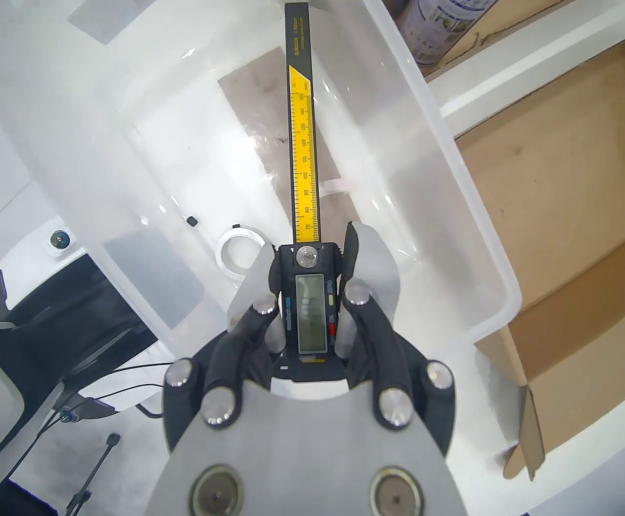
From where the picture was taken, the surface at (183,243) is about twenty-two centimetres away.
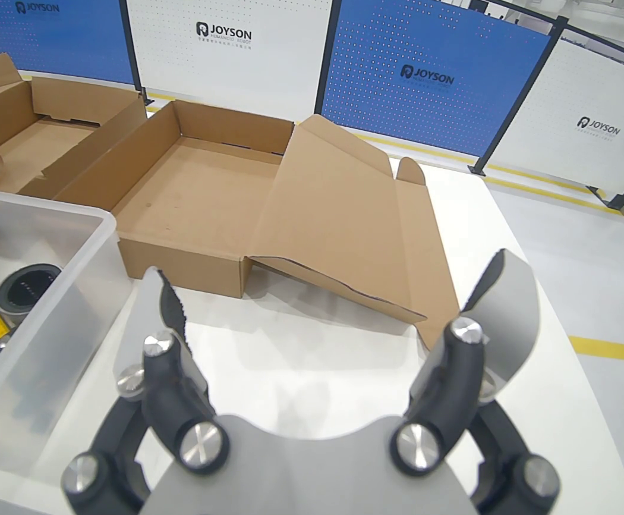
From where the picture was taken, the bin located at (50,308) is about eighteen centimetres away.
